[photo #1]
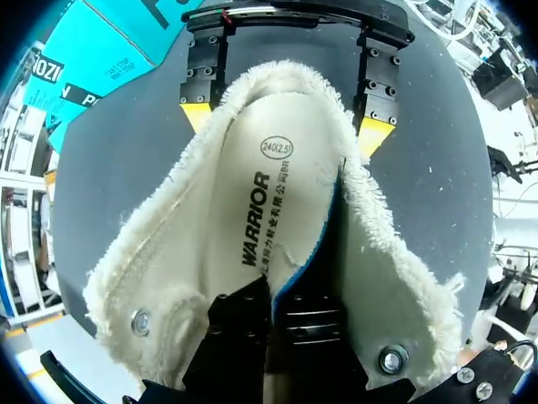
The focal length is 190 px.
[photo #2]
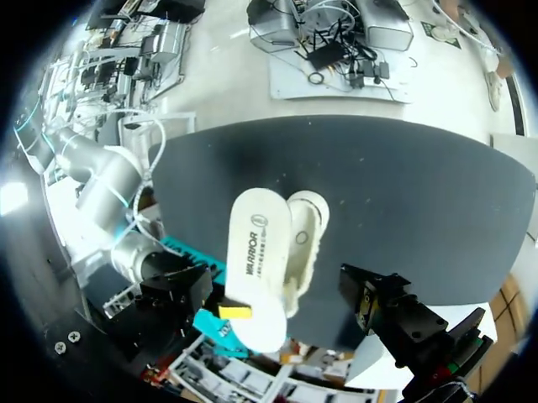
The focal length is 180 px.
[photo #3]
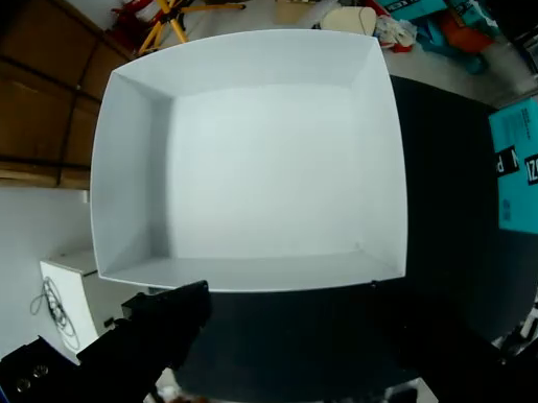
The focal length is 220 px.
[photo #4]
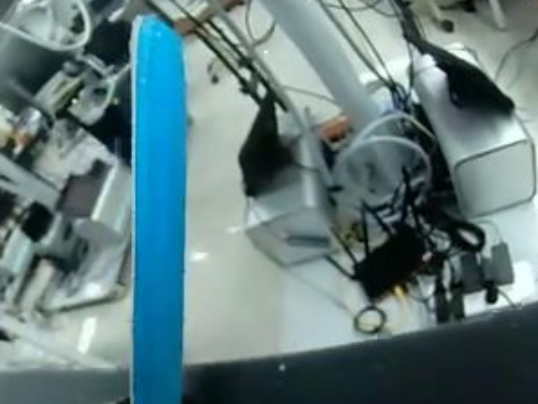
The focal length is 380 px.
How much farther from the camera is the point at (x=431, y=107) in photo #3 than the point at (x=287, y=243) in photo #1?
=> 24 cm
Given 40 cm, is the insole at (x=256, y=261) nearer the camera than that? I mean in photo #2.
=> yep
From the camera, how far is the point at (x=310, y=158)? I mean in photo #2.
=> 28 cm
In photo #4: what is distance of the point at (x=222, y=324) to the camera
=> 127 cm
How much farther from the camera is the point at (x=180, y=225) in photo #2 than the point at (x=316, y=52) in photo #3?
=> 31 cm
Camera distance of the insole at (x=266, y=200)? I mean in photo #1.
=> 9 cm
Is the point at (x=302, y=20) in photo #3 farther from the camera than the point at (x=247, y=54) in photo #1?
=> yep
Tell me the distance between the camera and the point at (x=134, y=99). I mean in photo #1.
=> 16 cm
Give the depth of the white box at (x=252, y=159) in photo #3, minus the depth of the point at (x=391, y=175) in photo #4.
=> -66 cm
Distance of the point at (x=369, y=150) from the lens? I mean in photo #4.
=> 98 cm
